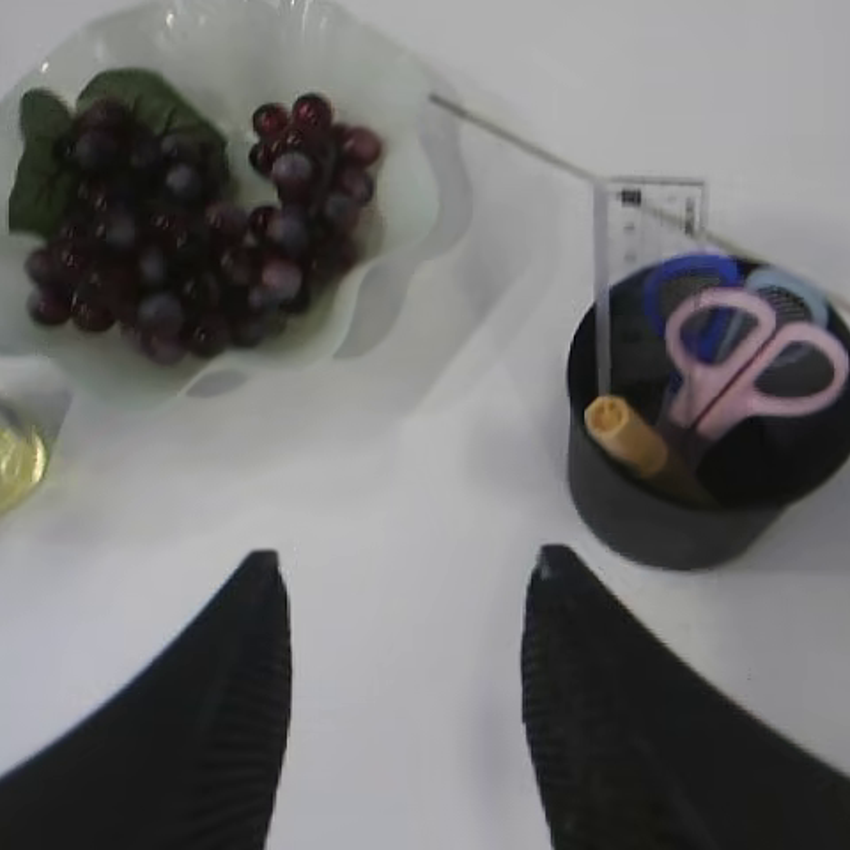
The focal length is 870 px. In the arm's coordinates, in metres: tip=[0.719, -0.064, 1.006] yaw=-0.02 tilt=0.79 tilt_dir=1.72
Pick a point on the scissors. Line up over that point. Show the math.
Scissors: at (744, 363)
Where the gripper would land: (491, 657)
Error right in the picture ≈ 0.083 m
Error up in the picture ≈ 0.076 m
Picture right, in the arm's axes = (cos(yaw), sin(yaw)) = (cos(-0.02), sin(-0.02)) = (1.000, -0.020)
Picture up, in the arm's axes = (-sin(yaw), cos(yaw)) = (0.020, 1.000)
Move = error right × picture right + error up × picture up = 0.083 × (1.000, -0.020) + 0.076 × (0.020, 1.000) = (0.085, 0.074) m
Target = tip + move = (0.719, -0.064) + (0.085, 0.074) = (0.804, 0.010) m
Length of the move = √(0.085² + 0.074²) = 0.113 m
Lined up already (within 0.02 m)? 0.113 ≥ 0.02, so no
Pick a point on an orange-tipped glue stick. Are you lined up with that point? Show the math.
Orange-tipped glue stick: at (620, 431)
Where the gripper would land: (491, 657)
Error right in the picture ≈ 0.043 m
Error up in the picture ≈ 0.051 m
Picture right, in the arm's axes = (cos(yaw), sin(yaw)) = (cos(-0.02), sin(-0.02)) = (1.000, -0.020)
Picture up, in the arm's axes = (-sin(yaw), cos(yaw)) = (0.020, 1.000)
Move = error right × picture right + error up × picture up = 0.043 × (1.000, -0.020) + 0.051 × (0.020, 1.000) = (0.044, 0.050) m
Target = tip + move = (0.719, -0.064) + (0.044, 0.050) = (0.763, -0.014) m
Length of the move = √(0.044² + 0.050²) = 0.067 m
Lined up (within 0.02 m)? 0.067 ≥ 0.02, so no
